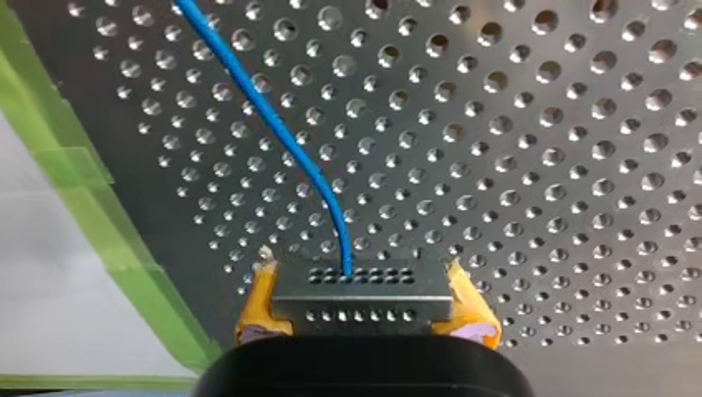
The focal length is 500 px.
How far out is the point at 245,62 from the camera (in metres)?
0.221

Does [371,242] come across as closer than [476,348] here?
No

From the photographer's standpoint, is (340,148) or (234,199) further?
(234,199)

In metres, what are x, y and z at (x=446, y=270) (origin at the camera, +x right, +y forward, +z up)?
(0.026, 0.137, -0.016)

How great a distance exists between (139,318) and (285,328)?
28.8 centimetres

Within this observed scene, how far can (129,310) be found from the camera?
1.194ft

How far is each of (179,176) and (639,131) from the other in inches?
8.76

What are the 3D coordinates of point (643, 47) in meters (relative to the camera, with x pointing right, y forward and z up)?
(0.109, 0.187, 0.062)

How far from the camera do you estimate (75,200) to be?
0.298 m

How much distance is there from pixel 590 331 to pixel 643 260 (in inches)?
2.34

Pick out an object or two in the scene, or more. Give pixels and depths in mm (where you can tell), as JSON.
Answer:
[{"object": "blue cable", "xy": [282, 136]}, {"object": "flat dark grey connector", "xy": [361, 282], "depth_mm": 129}, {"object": "desk", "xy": [538, 166], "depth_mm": 227}]

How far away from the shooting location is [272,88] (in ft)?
0.743

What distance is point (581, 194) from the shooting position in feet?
0.760

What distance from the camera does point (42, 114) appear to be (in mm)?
261

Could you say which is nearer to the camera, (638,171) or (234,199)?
(638,171)

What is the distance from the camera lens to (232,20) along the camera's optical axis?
21.0 cm

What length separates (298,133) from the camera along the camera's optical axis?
239 mm

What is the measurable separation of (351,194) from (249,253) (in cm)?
8.3
